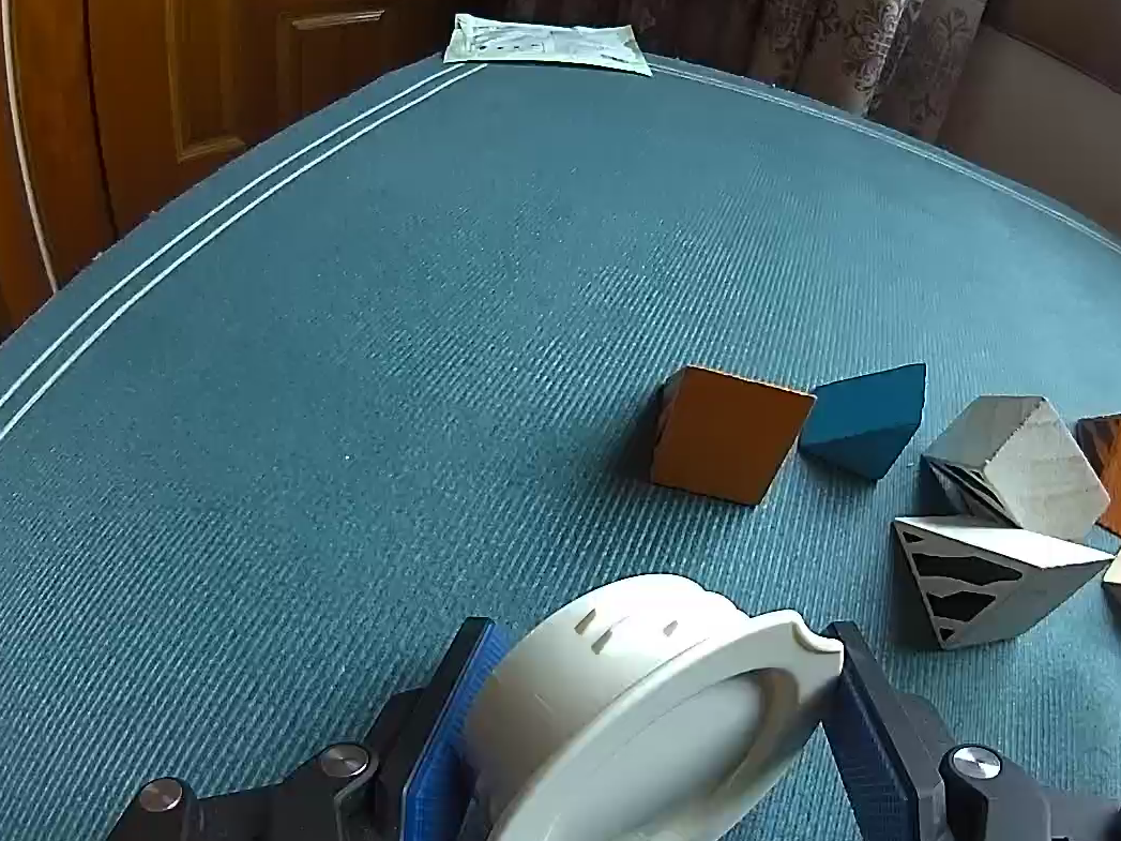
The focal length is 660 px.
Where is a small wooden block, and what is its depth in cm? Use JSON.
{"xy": [729, 432], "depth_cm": 15.1}
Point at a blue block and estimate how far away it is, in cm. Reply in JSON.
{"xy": [860, 426], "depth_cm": 17.8}
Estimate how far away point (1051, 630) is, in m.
0.16
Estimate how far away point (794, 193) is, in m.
0.31
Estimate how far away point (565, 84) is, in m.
0.36
